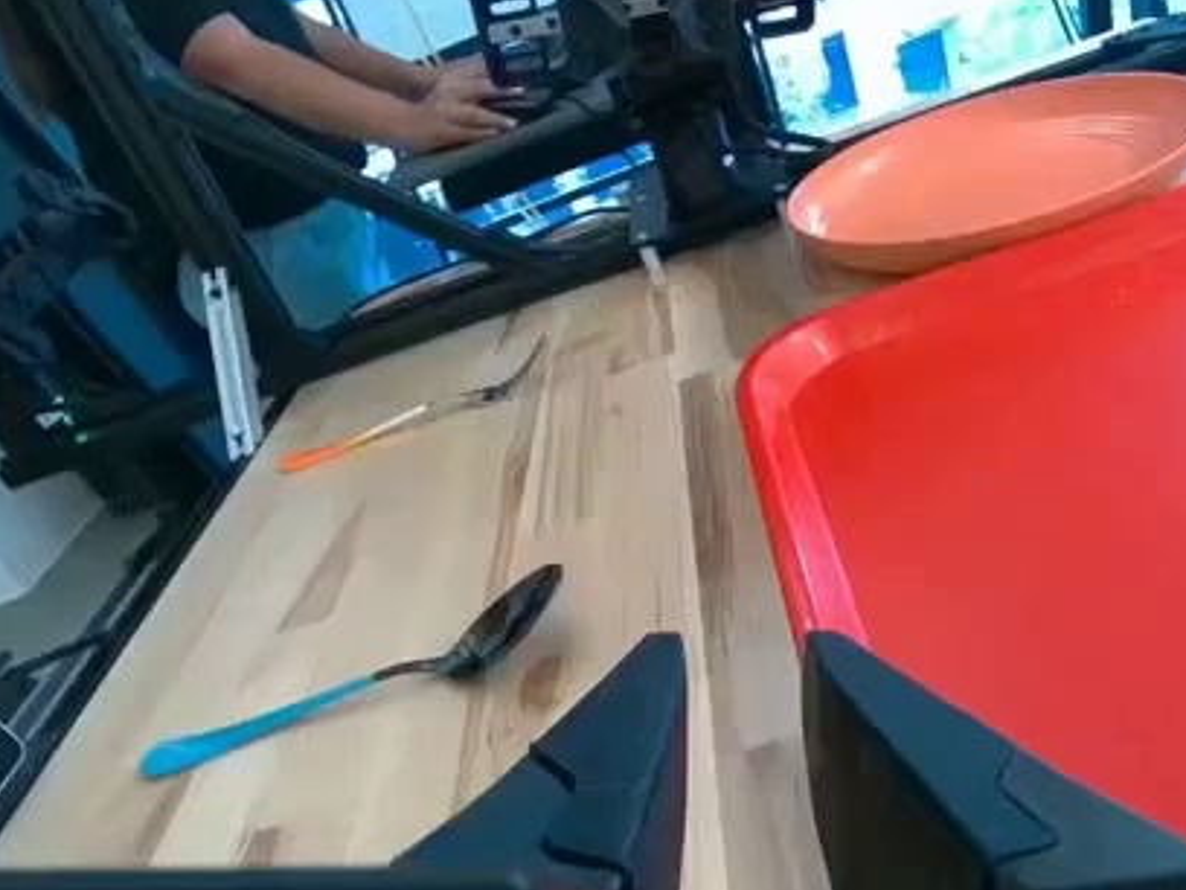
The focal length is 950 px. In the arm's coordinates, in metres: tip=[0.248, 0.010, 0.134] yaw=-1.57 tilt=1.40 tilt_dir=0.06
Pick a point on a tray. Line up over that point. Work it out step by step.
Tray: pixel (1164, 458)
Going straight down, the gripper lands: below the picture
Gap right in the picture ≈ 0.133 m
Gap up in the picture ≈ 0.221 m
Picture right, in the arm's axes = (cos(yaw), sin(yaw)) = (cos(-1.57), sin(-1.57)) = (0.001, -1.000)
Picture up, in the arm's axes = (-sin(yaw), cos(yaw)) = (1.000, 0.001)
Move = gap right × picture right + gap up × picture up = 0.133 × (0.001, -1.000) + 0.221 × (1.000, 0.001) = (0.221, -0.133) m
Target = tip + move = (0.248, 0.010) + (0.221, -0.133) = (0.469, -0.123) m
Length of the move = √(0.221² + (-0.133)²) = 0.258 m
Lined up to begin with (within 0.02 m)? 0.258 ≥ 0.02, so no
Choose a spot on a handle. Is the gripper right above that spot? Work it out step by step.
Handle: pixel (175, 754)
Going straight down, the gripper lands: below the picture
Gap right in the picture ≈ -0.283 m
Gap up in the picture ≈ 0.206 m
Picture right, in the arm's axes = (cos(yaw), sin(yaw)) = (cos(-1.57), sin(-1.57)) = (0.001, -1.000)
Picture up, in the arm's axes = (-sin(yaw), cos(yaw)) = (1.000, 0.001)
Move = gap right × picture right + gap up × picture up = -0.283 × (0.001, -1.000) + 0.206 × (1.000, 0.001) = (0.206, 0.283) m
Target = tip + move = (0.248, 0.010) + (0.206, 0.283) = (0.454, 0.293) m
Length of the move = √(0.206² + 0.283²) = 0.350 m
Lined up (within 0.02 m)? 0.350 ≥ 0.02, so no
